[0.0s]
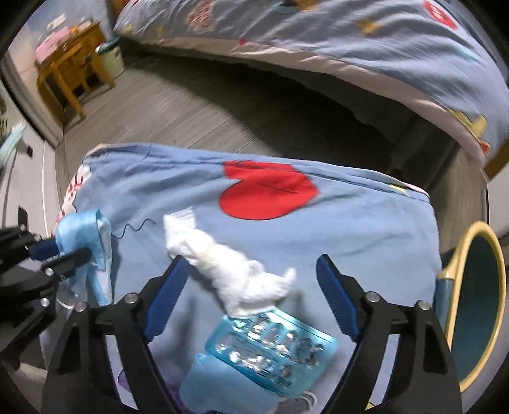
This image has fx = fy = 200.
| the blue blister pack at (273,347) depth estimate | 13 cm |
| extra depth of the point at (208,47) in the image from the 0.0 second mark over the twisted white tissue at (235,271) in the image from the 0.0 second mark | 34 cm |
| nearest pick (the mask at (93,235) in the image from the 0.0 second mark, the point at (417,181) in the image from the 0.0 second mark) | The mask at (93,235) in the image from the 0.0 second mark |
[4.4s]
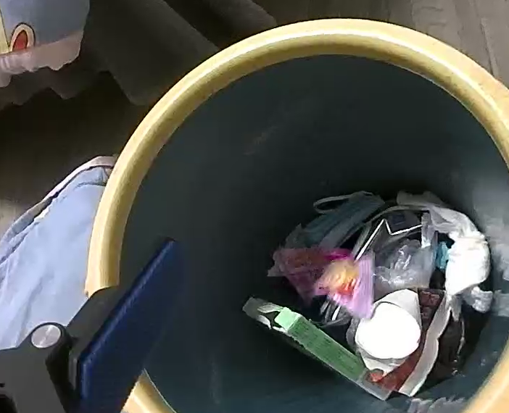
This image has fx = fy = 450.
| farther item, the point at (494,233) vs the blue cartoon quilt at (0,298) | The blue cartoon quilt at (0,298) |
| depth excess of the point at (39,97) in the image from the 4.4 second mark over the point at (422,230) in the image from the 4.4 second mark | 50 cm |
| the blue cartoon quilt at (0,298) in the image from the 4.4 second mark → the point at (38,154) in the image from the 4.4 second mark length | 52 cm |
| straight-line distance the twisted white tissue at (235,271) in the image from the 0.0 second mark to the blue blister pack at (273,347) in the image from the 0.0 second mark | 7 cm |
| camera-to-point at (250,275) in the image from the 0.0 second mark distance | 13 cm |
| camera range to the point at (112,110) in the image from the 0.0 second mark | 66 cm |
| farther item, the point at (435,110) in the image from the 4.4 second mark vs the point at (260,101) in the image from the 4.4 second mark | The point at (260,101) in the image from the 4.4 second mark |
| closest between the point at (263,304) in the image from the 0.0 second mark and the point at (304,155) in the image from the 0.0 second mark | The point at (263,304) in the image from the 0.0 second mark |
